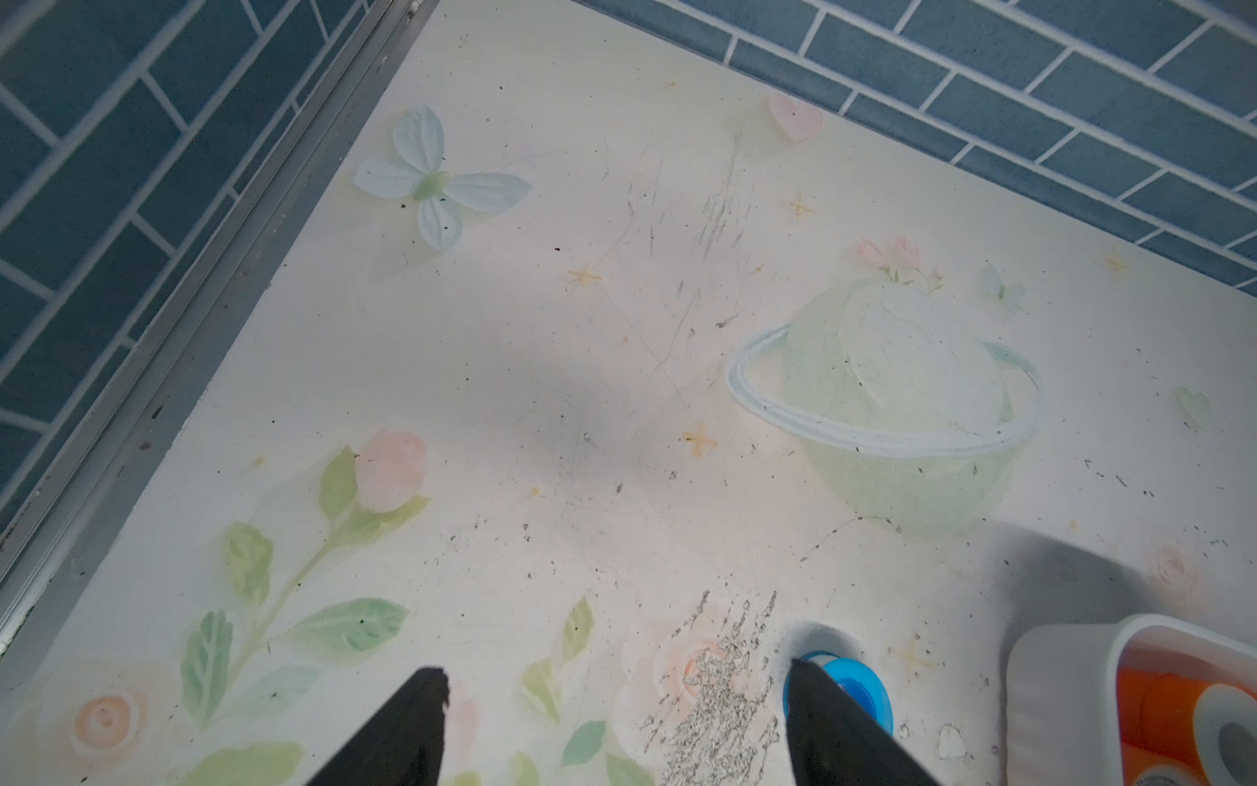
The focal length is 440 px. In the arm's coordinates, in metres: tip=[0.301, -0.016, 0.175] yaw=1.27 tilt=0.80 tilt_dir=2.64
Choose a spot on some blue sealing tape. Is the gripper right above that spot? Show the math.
Blue sealing tape: at (871, 686)
Going straight down, the gripper lands at: (555, 611)
Gap right in the picture: about 0.178 m
Gap up in the picture: about -0.038 m
Picture right, in the arm's axes = (cos(yaw), sin(yaw)) = (cos(1.27), sin(1.27)) = (0.296, 0.955)
Picture up, in the arm's axes = (-sin(yaw), cos(yaw)) = (-0.955, 0.296)
Move = gap right * picture right + gap up * picture up = 0.178 * (0.296, 0.955) + (-0.038) * (-0.955, 0.296) = (0.089, 0.159) m
Target = tip + move = (0.301, -0.016) + (0.089, 0.159) = (0.390, 0.143) m
Length of the move = sqrt(0.089^2 + 0.159^2) = 0.182 m
Lined up (within 0.02 m)? 0.182 >= 0.02, so no
